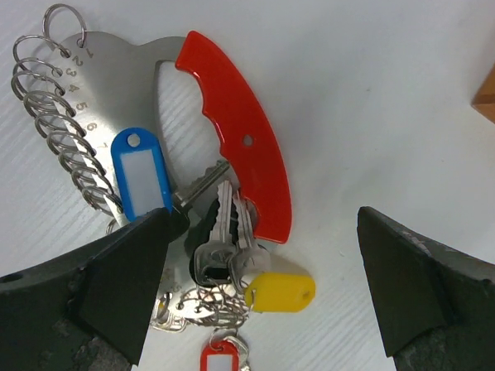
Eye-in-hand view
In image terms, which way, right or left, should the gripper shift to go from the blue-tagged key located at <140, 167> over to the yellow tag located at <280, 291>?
Right.
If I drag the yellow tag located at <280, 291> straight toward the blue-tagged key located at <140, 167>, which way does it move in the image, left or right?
Left.
